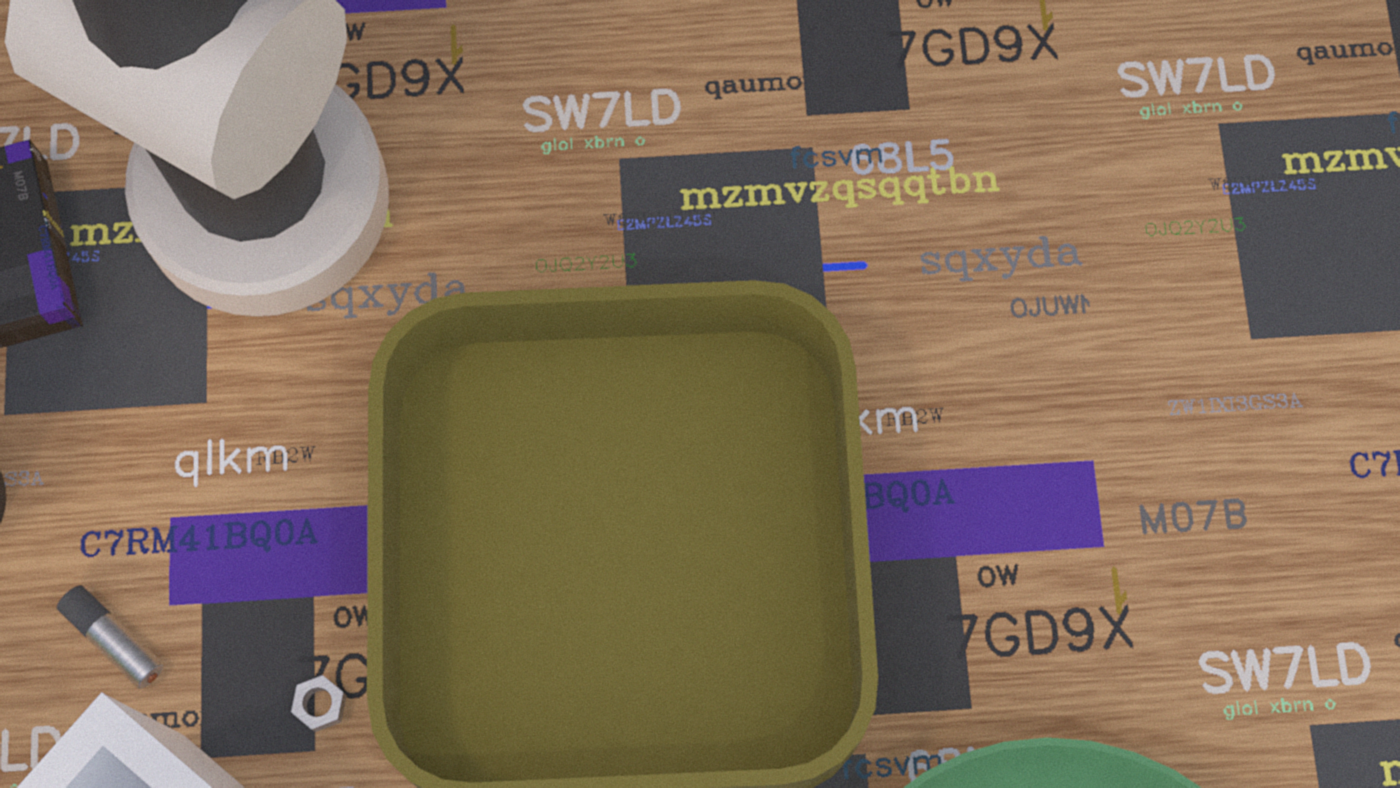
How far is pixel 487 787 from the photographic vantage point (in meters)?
0.774

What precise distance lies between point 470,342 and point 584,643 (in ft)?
0.465

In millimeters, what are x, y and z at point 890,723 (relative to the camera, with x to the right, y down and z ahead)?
(79, 137, 833)

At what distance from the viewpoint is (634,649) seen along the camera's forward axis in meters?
0.839

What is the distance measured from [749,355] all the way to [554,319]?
0.088 m

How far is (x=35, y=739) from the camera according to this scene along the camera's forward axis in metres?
0.831

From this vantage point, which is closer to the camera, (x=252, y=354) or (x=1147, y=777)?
(x=1147, y=777)

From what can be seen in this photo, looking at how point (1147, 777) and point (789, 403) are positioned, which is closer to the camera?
point (1147, 777)

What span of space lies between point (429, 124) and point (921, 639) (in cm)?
32.0

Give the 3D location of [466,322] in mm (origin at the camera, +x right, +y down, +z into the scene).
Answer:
(-99, -30, 850)

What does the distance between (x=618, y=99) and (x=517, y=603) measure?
0.237m

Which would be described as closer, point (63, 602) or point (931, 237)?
point (63, 602)

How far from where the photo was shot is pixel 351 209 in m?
0.862

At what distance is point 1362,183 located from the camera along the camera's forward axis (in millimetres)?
904

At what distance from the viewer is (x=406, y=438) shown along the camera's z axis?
866mm

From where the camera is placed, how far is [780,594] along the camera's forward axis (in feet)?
2.776

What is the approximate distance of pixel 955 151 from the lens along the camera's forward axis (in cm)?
90.8
